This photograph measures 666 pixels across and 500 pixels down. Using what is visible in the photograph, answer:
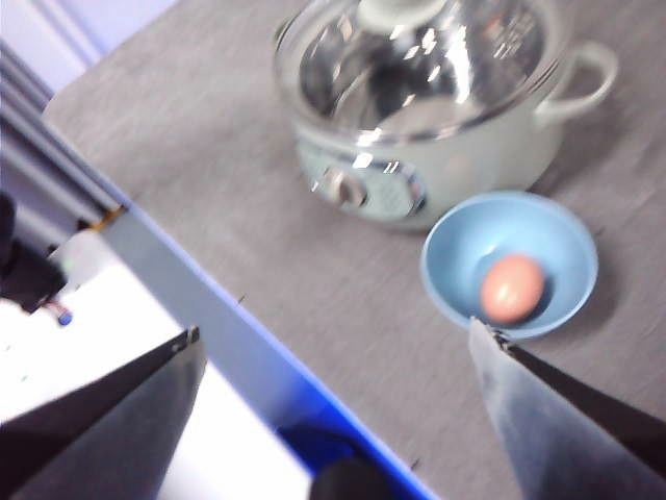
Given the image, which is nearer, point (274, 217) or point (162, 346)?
point (162, 346)

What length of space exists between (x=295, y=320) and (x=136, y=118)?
1.343 ft

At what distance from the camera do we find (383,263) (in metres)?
0.439

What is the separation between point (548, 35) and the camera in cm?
34.7

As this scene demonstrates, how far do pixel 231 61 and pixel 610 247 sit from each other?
0.537 m

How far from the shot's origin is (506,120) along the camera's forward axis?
12.79 inches

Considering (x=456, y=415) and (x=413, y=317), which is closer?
(x=456, y=415)

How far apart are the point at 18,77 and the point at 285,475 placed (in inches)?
53.59

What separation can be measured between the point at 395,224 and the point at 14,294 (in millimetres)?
398

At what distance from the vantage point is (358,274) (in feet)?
1.441

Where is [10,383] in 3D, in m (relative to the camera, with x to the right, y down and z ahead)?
(-0.339, 0.139, 0.482)

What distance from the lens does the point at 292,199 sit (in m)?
0.507

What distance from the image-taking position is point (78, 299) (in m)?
0.517

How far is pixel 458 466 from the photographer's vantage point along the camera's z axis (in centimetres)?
33.8

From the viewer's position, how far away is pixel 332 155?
0.364m

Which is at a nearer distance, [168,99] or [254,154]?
[254,154]

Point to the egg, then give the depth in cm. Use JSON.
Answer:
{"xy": [512, 289], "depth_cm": 35.1}

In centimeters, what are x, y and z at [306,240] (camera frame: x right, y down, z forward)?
(-3.5, -0.9, 47.5)
